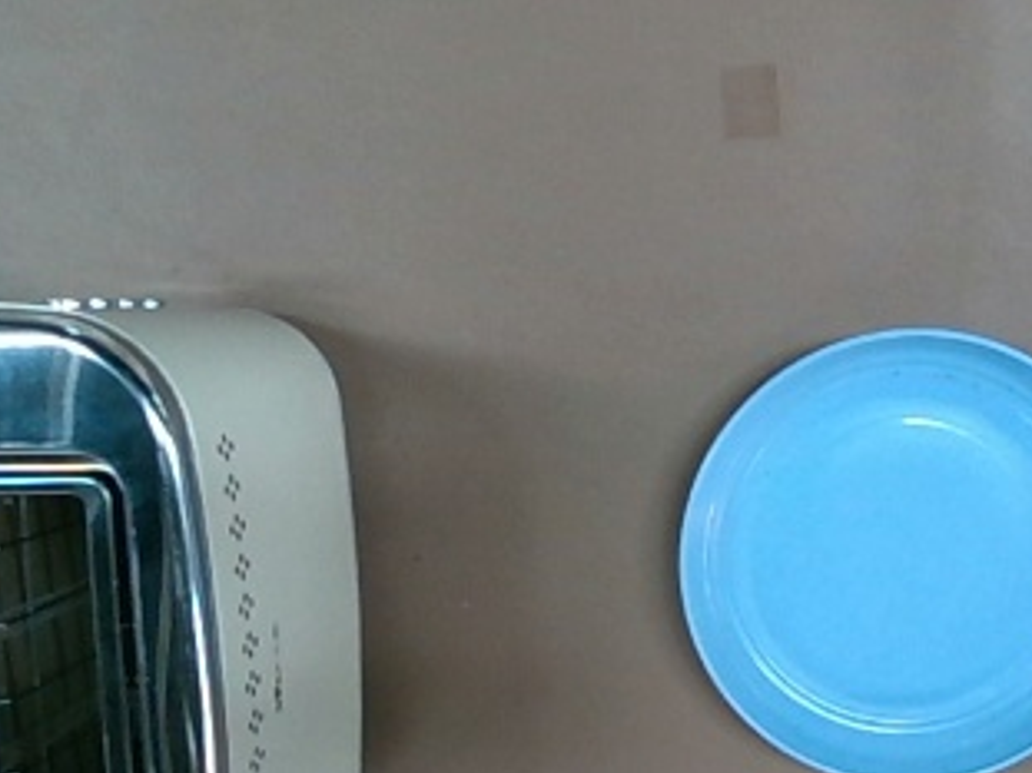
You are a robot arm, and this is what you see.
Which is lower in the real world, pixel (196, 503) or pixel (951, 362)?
pixel (951, 362)
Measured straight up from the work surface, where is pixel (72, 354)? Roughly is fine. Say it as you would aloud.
seven inches
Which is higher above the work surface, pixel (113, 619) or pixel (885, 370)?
pixel (113, 619)
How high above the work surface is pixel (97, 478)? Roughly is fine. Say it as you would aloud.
seven inches
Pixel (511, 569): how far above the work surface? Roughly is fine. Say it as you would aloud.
zero inches
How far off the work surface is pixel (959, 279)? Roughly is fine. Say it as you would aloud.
zero inches
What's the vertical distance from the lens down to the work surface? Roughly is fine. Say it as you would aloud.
twenty-two inches
